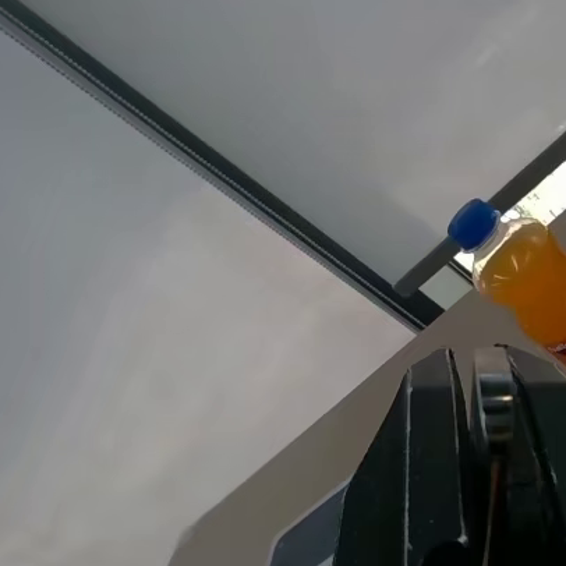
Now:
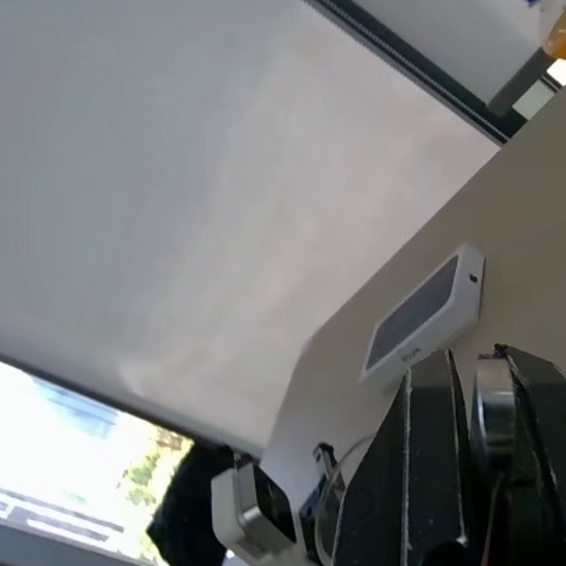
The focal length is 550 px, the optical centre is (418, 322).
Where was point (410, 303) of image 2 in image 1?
[317, 520]
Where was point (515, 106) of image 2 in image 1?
[422, 289]
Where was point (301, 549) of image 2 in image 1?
out of view
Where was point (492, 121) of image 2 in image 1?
[403, 306]
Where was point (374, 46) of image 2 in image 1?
[279, 226]
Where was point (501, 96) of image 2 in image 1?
[407, 279]
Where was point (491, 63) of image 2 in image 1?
[398, 249]
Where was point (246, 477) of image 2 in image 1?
out of view
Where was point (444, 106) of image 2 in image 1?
[349, 284]
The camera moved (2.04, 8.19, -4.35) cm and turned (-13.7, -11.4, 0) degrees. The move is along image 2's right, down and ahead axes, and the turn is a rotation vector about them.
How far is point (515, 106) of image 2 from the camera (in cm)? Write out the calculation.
Same point in image 1: (422, 289)
Lens distortion: small
Without the rotation = (422, 289) rotated by (13.7, 11.4, 0) degrees = (536, 150)
Disparity in y = 150 - 106 = 44 px
Pixels from centre = 150 - 322 = -172 px
Depth = (focal length × move down - pixels from centre × move ahead) / disparity = (550 × 8.19 - (-172) × (-4.35)) / 44 = (4504.5 - 748.2) / 44 = 3756.3 / 44 = 85.4 cm
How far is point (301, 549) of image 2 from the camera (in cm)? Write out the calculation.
Same point in image 1: out of view, so can't triangulate
Depth ≈ 32.4 cm
